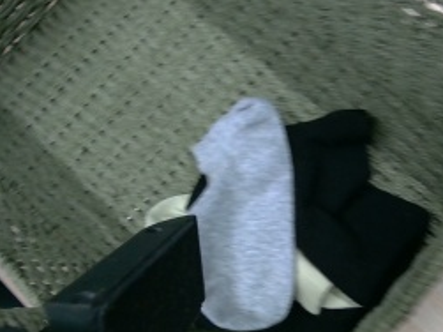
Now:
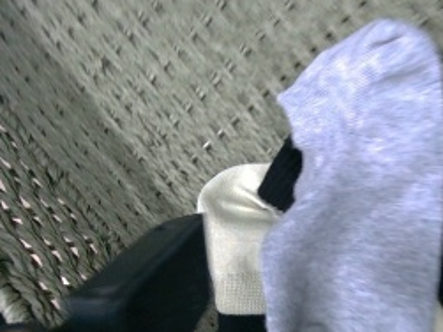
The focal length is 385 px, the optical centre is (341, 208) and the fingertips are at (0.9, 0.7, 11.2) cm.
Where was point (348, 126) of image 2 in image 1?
[228, 155]
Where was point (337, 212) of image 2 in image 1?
[226, 202]
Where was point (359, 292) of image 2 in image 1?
[248, 251]
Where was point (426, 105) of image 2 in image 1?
[272, 137]
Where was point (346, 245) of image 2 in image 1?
[235, 223]
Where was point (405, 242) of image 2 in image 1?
[271, 216]
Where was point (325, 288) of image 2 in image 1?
[226, 251]
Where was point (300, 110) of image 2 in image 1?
[203, 152]
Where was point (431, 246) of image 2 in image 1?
[287, 216]
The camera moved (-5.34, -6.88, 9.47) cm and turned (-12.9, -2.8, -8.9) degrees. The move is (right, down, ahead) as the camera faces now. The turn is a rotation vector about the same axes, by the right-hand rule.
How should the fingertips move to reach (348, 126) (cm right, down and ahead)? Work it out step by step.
In image 1: (228, 155)
Lens distortion: small
With the camera's turn undone = (228, 155) rotated by (12.9, 2.8, 8.9) degrees = (259, 47)
Disparity in x = 259 - 348 = -89 px
Pixels from centre = 259 - 341 = -82 px
Depth = (focal length · move right - pixels from centre · move ahead) / disparity = (385 · (-5.34) - (-82) · 9.47) / (-89) = (-2055.9 - (-776.54)) / (-89) = -1279.36 / (-89) = 14.4 cm
Right of the camera = (x - centre x) · depth / focal length = (348 - 341) · 14.4 / 385 = 0.3 cm
Down from the camera = (y - centre y) · depth / focal length = (126 - 208) · 14.4 / 385 = -3.1 cm
Offset = (right, down, depth) - fingertips = (0.3, -3.1, 14.4) - (0.9, 0.7, 11.2) = (-0.6, -3.8, 3.2) cm
Would the fingertips close on that exact spot? no
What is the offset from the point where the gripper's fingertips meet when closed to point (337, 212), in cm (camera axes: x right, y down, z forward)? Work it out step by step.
In image 1: (226, 202)
Lens distortion: small
With the camera's turn undone = (226, 202) rotated by (12.9, 2.8, 8.9) degrees = (252, 98)
Disparity in y = 98 - 212 = -114 px
Pixels from centre = 98 - 208 = -110 px
Depth = (focal length · move down - pixels from centre · move ahead) / disparity = (385 · (-6.88) - (-110) · 9.47) / (-114) = (-2648.8 - (-1041.7)) / (-114) = -1607.1 / (-114) = 14.1 cm
Right of the camera = (x - centre x) · depth / focal length = (337 - 341) · 14.1 / 385 = -0.1 cm
Down from the camera = (y - centre y) · depth / focal length = (212 - 208) · 14.1 / 385 = 0.1 cm
Offset = (right, down, depth) - fingertips = (-0.1, 0.1, 14.1) - (0.9, 0.7, 11.2) = (-1.0, -0.6, 2.9) cm
Would the fingertips close on that exact spot? no
